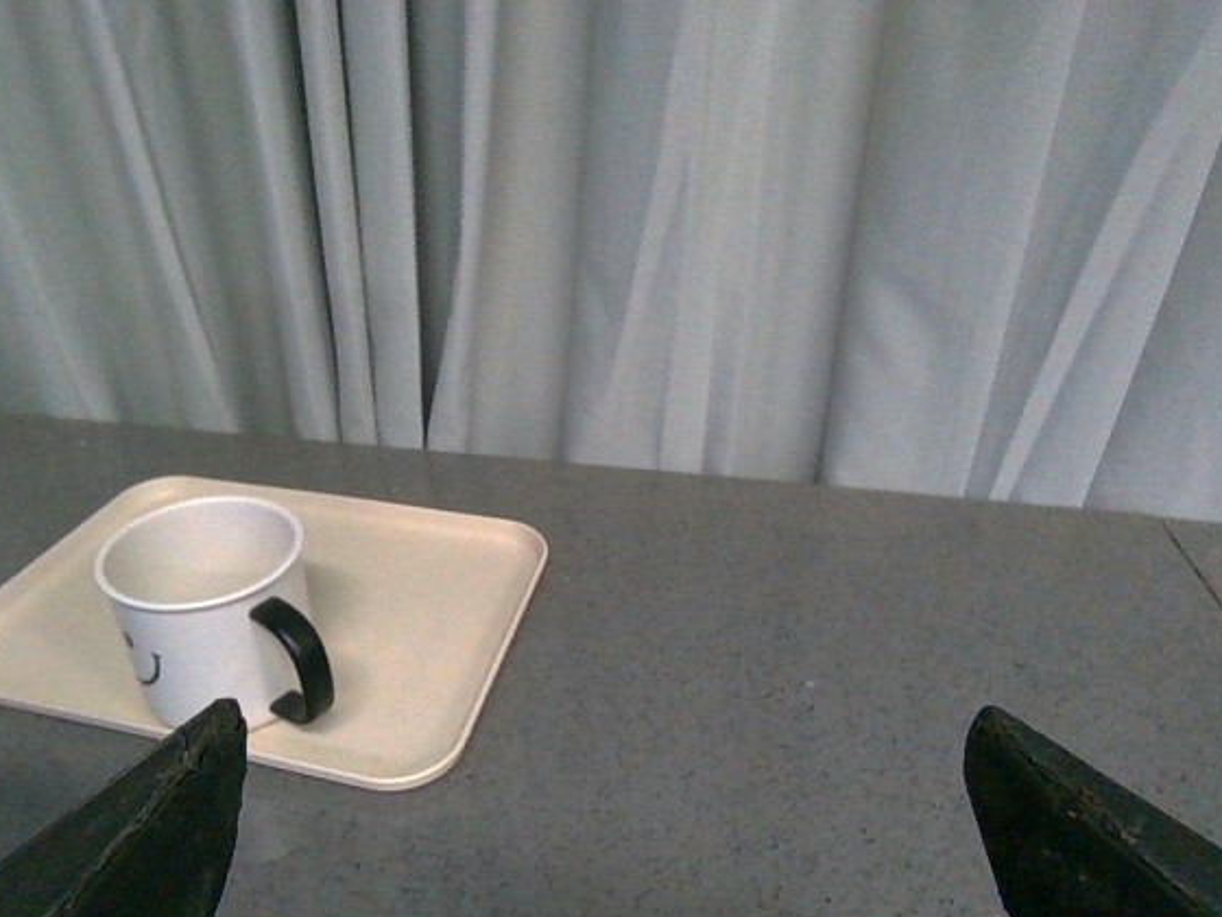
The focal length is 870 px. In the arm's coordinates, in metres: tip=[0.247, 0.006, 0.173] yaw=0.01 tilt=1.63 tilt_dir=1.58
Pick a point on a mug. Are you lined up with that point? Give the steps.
Mug: at (201, 579)
Going straight down, the gripper lands: below the image
Error right in the image ≈ -0.189 m
Error up in the image ≈ 0.320 m
Image right, in the arm's axes = (cos(yaw), sin(yaw)) = (cos(0.01), sin(0.01)) = (1.000, 0.010)
Image up, in the arm's axes = (-sin(yaw), cos(yaw)) = (-0.010, 1.000)
Move = error right * image right + error up * image up = -0.189 * (1.000, 0.010) + 0.320 * (-0.010, 1.000) = (-0.192, 0.318) m
Target = tip + move = (0.247, 0.006) + (-0.192, 0.318) = (0.055, 0.324) m
Distance to move = sqrt((-0.192)^2 + 0.318^2) = 0.371 m
Lined up (within 0.02 m)? 0.371 >= 0.02, so no
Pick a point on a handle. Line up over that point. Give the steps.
Handle: at (300, 708)
Going straight down, the gripper lands: below the image
Error right in the image ≈ -0.126 m
Error up in the image ≈ 0.257 m
Image right, in the arm's axes = (cos(yaw), sin(yaw)) = (cos(0.01), sin(0.01)) = (1.000, 0.010)
Image up, in the arm's axes = (-sin(yaw), cos(yaw)) = (-0.010, 1.000)
Move = error right * image right + error up * image up = -0.126 * (1.000, 0.010) + 0.257 * (-0.010, 1.000) = (-0.129, 0.256) m
Target = tip + move = (0.247, 0.006) + (-0.129, 0.256) = (0.118, 0.262) m
Distance to move = sqrt((-0.129)^2 + 0.256^2) = 0.287 m
Lined up before moving (within 0.02 m)? 0.287 >= 0.02, so no
